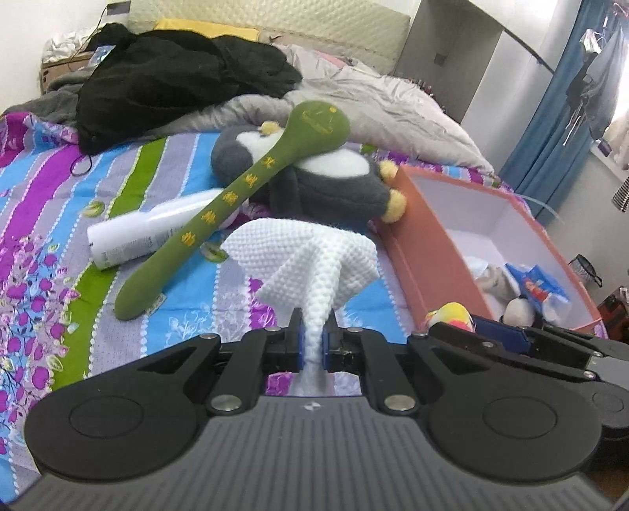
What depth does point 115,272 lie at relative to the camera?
317 millimetres

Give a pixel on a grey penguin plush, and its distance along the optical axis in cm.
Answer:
(326, 185), 41.3 cm

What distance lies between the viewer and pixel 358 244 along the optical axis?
16.2cm

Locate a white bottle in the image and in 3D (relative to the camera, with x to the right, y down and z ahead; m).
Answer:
[146,232], at (-0.208, -0.019, 0.323)

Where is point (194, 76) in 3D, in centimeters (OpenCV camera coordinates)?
(-24.1, -34.3, 48.4)

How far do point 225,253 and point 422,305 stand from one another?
0.27m

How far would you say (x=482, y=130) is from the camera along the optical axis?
1820 mm

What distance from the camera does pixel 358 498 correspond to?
3.4 cm

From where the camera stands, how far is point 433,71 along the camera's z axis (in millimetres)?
1837

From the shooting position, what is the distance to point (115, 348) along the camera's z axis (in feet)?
0.79

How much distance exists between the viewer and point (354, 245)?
16.0 centimetres

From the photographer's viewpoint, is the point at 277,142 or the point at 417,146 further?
the point at 417,146

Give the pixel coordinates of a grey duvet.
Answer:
[377,102]

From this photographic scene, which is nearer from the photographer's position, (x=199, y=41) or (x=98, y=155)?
(x=98, y=155)

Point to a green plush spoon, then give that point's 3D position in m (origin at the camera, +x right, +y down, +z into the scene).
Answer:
(244, 197), at (-0.089, -0.064, 0.366)

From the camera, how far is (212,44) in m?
0.53

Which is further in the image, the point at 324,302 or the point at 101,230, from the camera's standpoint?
the point at 101,230

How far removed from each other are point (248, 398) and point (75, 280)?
1.151 ft

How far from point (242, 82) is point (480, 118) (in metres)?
1.87

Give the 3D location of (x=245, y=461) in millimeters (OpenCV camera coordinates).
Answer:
(-12, 39, 42)

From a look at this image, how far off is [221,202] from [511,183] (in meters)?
2.58

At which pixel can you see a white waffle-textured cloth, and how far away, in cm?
(311, 256), 15.5 cm
